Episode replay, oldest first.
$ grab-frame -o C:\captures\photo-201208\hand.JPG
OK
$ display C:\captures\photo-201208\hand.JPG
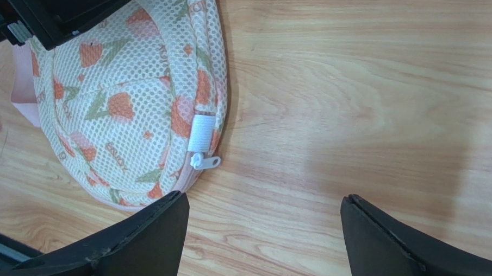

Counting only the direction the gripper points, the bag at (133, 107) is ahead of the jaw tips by ten centimetres.
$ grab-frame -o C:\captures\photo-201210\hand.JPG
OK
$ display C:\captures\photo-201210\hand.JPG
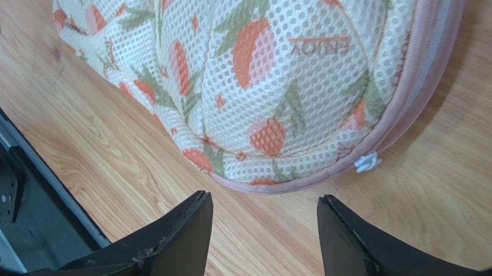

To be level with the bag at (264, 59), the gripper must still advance four centimetres.
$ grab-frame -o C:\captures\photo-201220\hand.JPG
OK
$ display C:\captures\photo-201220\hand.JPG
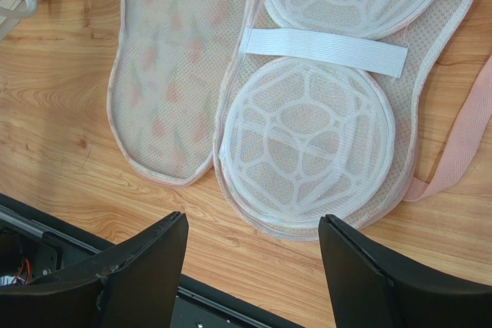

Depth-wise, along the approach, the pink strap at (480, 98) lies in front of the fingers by twelve centimetres.
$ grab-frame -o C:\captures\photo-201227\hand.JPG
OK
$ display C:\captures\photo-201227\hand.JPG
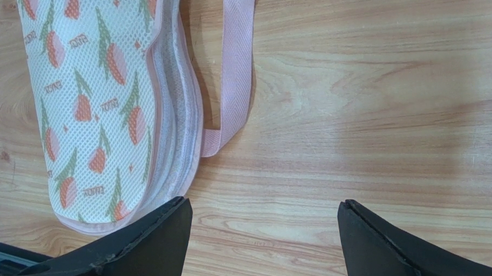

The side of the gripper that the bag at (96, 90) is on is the left.
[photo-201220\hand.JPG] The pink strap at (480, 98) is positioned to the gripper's right.
